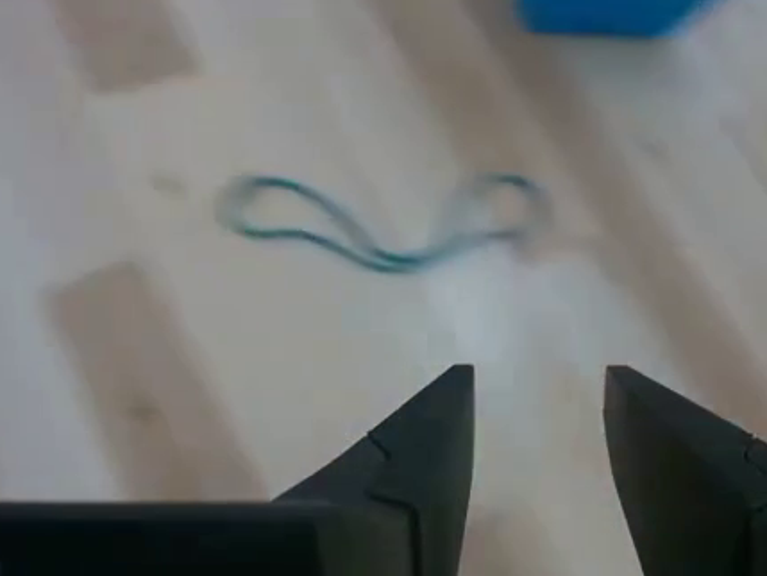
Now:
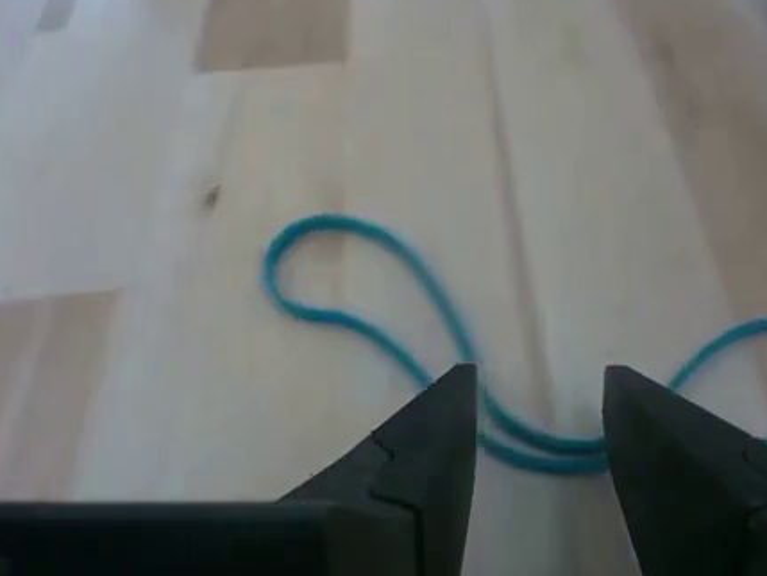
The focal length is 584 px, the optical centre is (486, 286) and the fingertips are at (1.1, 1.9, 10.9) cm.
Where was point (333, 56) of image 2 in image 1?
[186, 65]
